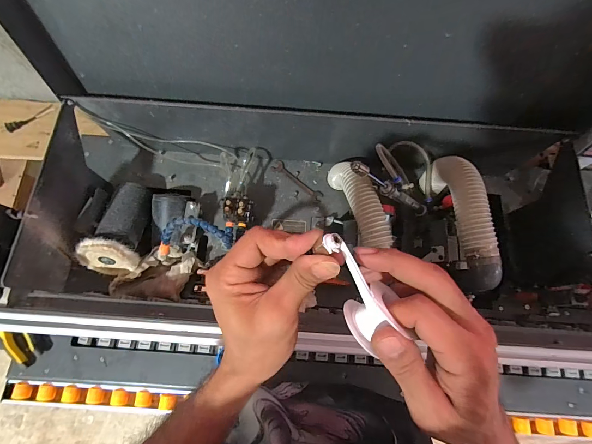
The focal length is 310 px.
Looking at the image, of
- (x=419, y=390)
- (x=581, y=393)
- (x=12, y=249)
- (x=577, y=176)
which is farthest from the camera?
(x=581, y=393)

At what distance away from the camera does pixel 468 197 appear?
21.27 inches

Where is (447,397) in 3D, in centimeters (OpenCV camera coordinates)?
(9.9, 11.5, 20.3)

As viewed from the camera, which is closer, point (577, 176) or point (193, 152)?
point (577, 176)

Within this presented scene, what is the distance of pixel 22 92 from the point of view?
88.4 centimetres

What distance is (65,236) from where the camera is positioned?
0.56 m

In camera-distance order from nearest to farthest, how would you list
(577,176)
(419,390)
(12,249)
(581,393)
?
(419,390)
(12,249)
(577,176)
(581,393)

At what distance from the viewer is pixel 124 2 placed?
17.26 inches

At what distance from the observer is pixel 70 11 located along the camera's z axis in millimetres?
453

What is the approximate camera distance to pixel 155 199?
0.66m

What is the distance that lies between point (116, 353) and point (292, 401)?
0.40 metres

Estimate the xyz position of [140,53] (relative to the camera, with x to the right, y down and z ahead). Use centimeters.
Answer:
(-25.4, -27.6, 50.6)

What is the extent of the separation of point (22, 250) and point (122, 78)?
0.33m

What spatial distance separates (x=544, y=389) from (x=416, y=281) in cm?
63.3

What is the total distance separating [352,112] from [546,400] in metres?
0.70

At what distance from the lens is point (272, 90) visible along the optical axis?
0.66m

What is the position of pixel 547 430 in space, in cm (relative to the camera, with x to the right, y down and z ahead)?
(48.5, 40.3, 59.9)

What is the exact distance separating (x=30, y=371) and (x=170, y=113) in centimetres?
55.1

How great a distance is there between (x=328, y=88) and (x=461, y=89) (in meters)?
0.26

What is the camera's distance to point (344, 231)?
0.69 m

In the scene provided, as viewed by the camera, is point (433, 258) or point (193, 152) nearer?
point (433, 258)

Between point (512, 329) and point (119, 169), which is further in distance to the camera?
point (119, 169)

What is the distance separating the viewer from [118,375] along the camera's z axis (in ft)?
1.96
